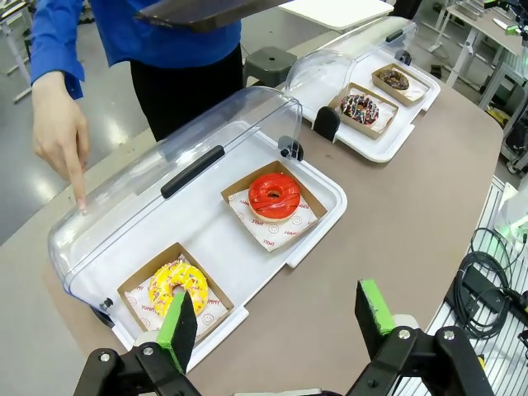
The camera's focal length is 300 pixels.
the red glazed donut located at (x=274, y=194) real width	8.9 cm.
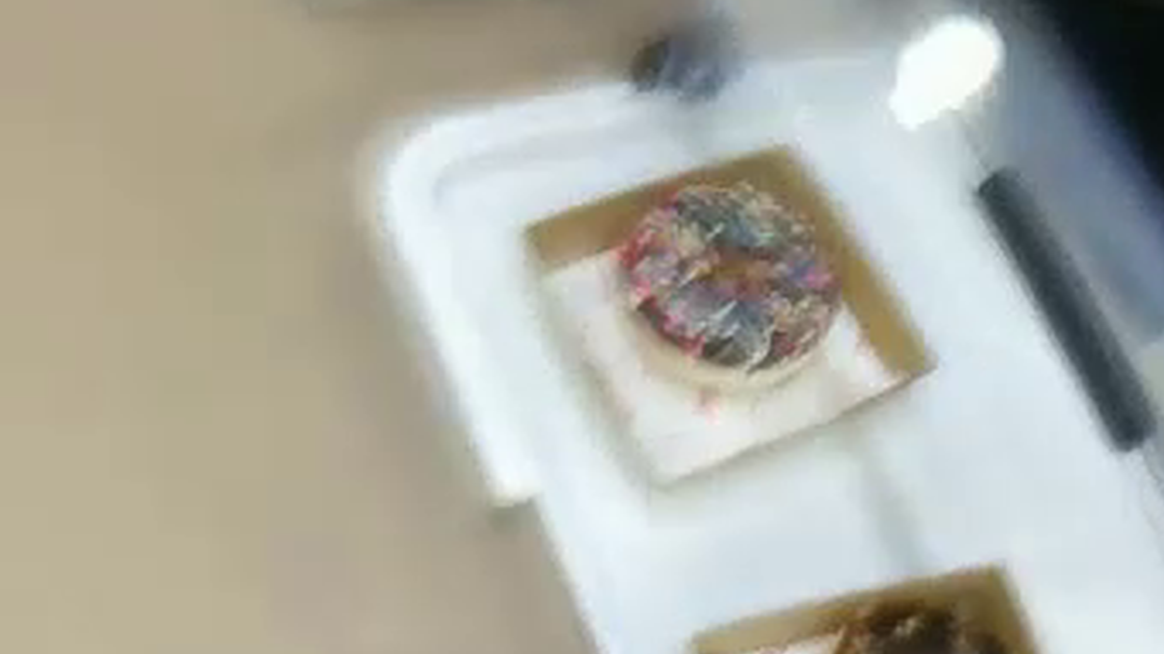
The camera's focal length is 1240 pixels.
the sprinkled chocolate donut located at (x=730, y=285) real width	9.1 cm.
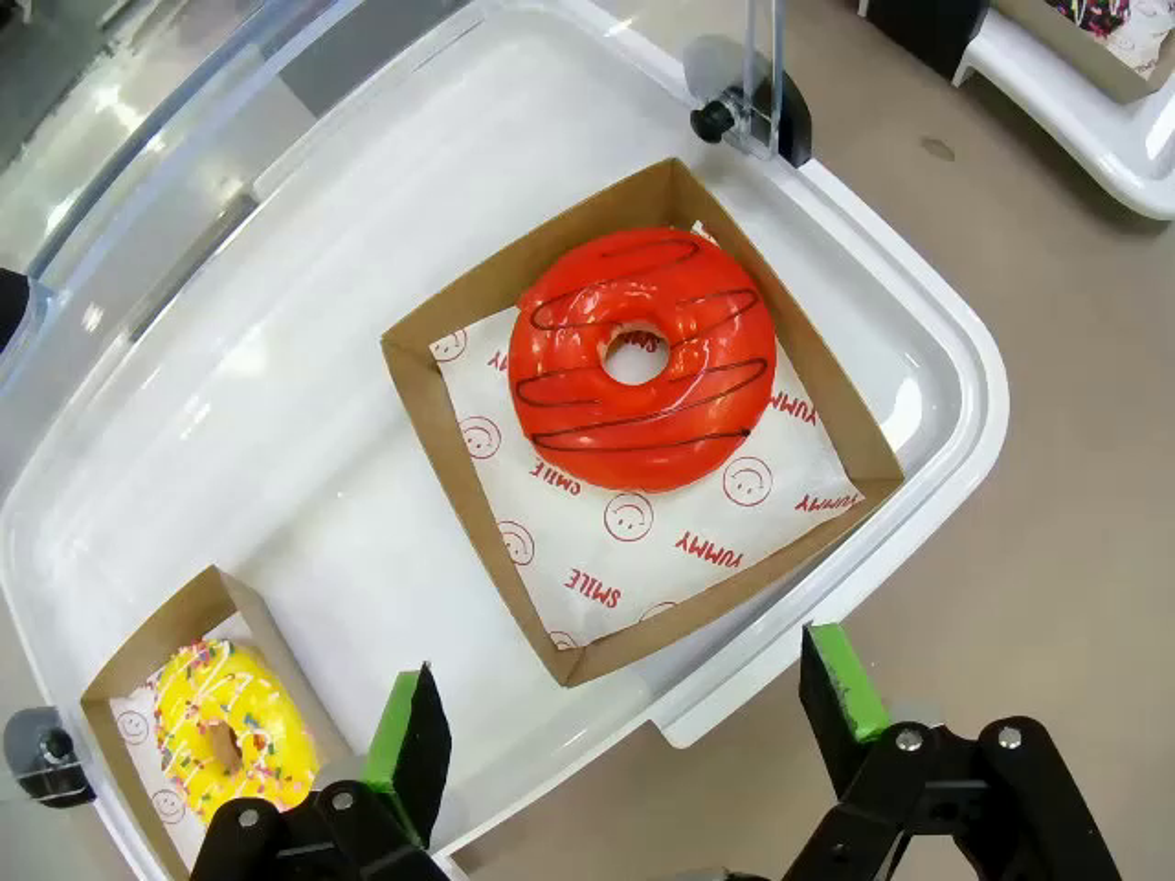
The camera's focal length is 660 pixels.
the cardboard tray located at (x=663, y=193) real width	13.6 cm.
